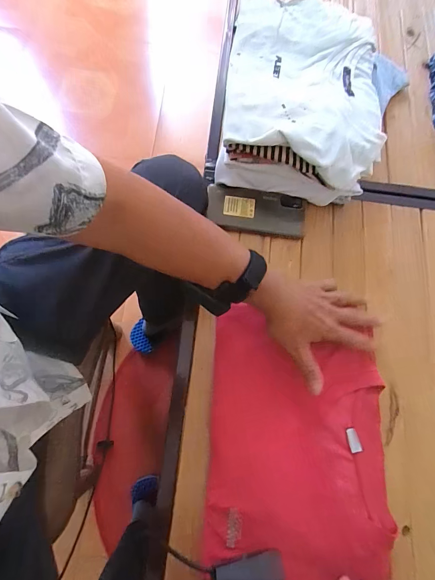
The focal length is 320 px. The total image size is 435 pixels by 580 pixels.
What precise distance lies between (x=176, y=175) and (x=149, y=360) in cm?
48.7

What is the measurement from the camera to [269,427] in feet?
1.41

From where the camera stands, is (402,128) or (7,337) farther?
(402,128)

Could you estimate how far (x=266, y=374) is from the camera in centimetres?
44.6

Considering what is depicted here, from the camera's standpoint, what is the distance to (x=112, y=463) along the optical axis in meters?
0.73

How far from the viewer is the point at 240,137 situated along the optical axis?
435 mm

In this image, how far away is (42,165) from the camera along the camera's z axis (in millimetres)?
213

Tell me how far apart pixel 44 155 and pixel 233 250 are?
0.20 m

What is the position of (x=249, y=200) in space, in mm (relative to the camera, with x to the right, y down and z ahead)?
(50, -145, 507)

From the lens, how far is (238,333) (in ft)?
1.48

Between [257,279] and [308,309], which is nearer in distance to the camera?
[257,279]

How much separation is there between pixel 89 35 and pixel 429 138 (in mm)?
1344

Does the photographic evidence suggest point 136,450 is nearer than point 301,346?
No

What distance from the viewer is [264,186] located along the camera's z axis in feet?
1.68

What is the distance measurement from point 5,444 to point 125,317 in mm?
544

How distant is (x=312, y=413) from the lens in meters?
0.43

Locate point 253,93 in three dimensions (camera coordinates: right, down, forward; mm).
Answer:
(51, -285, 454)

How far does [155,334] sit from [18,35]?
1249 mm

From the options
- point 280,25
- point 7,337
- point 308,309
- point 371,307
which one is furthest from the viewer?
point 280,25

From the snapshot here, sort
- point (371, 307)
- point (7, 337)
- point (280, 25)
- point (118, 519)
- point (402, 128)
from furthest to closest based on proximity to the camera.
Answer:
point (118, 519), point (402, 128), point (280, 25), point (371, 307), point (7, 337)

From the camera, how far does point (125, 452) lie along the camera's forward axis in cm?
73.6

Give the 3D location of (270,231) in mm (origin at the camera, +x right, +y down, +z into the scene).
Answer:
(85, -94, 510)

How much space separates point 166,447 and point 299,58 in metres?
0.81
